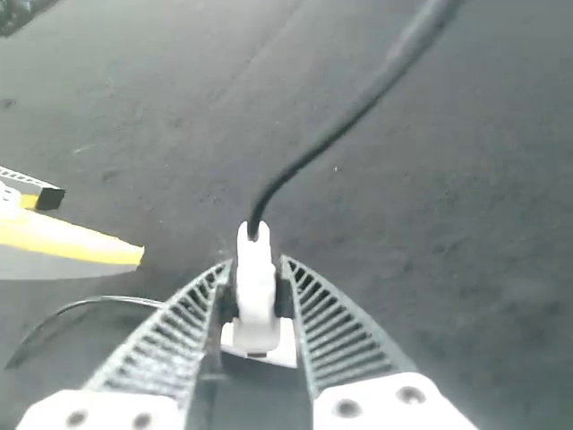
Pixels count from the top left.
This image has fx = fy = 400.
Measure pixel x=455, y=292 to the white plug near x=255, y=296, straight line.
~119 mm
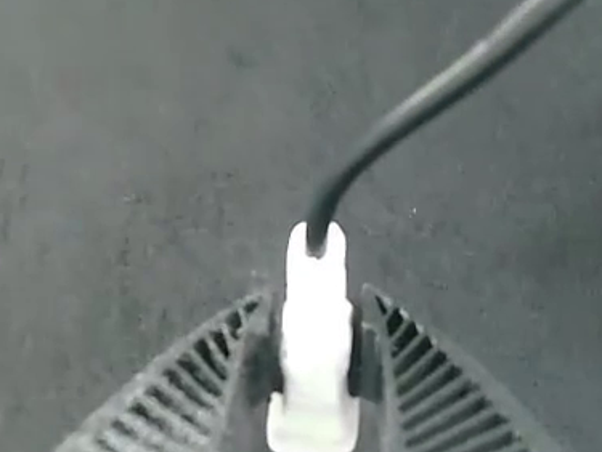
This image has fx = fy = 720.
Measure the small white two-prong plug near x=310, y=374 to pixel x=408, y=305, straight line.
~97 mm
